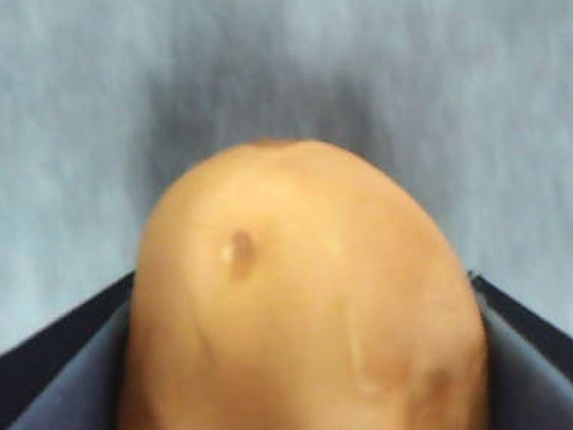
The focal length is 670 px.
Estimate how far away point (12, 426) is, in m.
0.08
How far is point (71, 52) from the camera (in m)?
0.15
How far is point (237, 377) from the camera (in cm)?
8.4
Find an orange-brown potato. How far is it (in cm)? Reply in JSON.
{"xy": [307, 325], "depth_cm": 8.4}
